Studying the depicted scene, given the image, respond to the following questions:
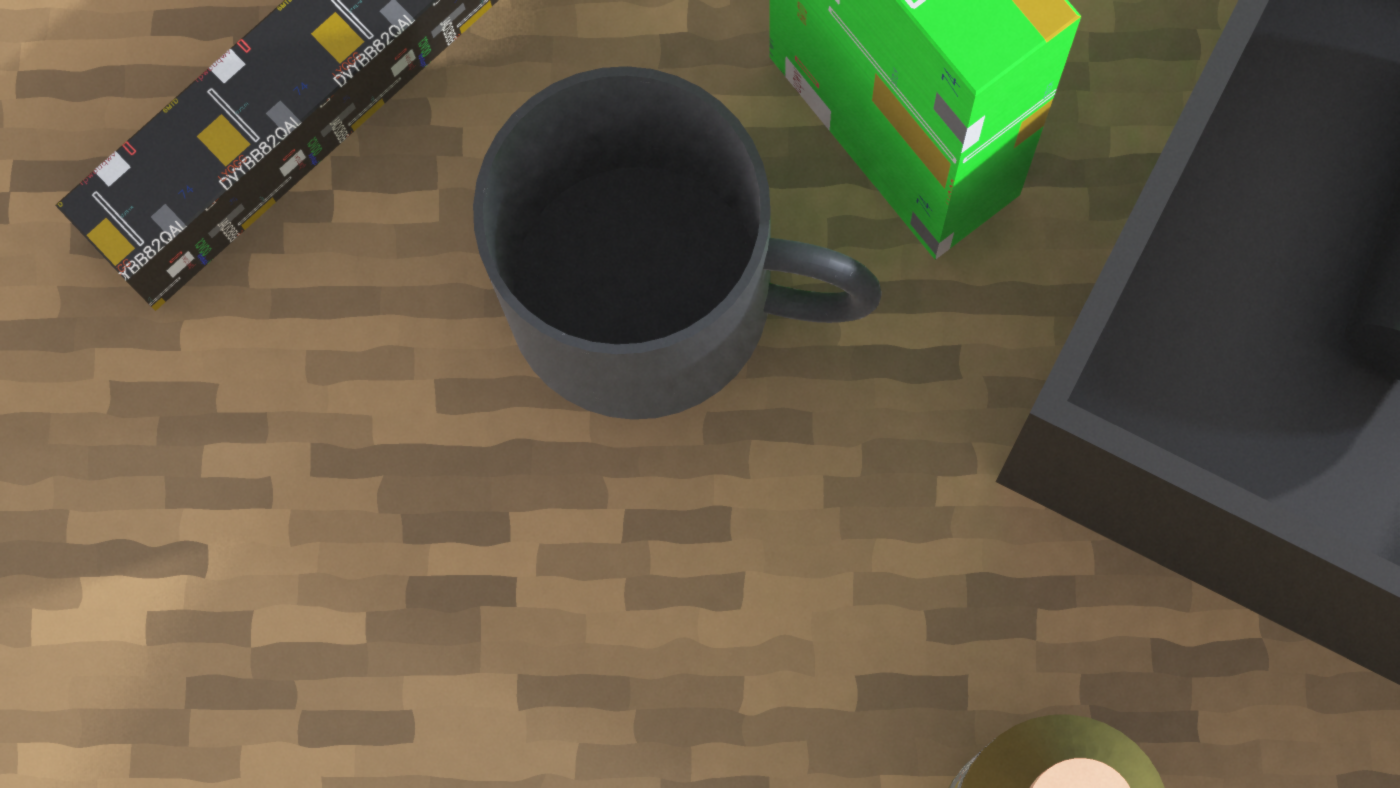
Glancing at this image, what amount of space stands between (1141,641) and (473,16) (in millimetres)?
310

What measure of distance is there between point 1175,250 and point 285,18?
1.008ft

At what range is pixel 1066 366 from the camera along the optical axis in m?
0.780

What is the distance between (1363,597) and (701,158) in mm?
256

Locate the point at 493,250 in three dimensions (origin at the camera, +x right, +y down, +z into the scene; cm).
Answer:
(-6.4, -4.5, 83.9)

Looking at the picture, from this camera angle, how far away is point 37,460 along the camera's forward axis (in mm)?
904

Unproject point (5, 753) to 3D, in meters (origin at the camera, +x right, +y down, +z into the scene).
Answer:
(-0.229, 0.118, 0.885)

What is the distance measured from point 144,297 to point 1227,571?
0.365 metres

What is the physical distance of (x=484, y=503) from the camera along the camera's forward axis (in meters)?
0.898

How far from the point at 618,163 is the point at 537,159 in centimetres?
5.3

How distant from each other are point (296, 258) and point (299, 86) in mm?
65

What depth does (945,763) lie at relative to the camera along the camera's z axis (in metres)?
0.877

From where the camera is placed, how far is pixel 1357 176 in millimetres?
910

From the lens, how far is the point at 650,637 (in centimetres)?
88.7

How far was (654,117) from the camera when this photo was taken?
0.857 metres

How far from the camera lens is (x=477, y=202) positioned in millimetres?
812

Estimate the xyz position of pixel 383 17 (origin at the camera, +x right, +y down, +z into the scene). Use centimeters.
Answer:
(-10.4, -12.4, 88.6)

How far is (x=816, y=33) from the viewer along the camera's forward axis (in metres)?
0.844
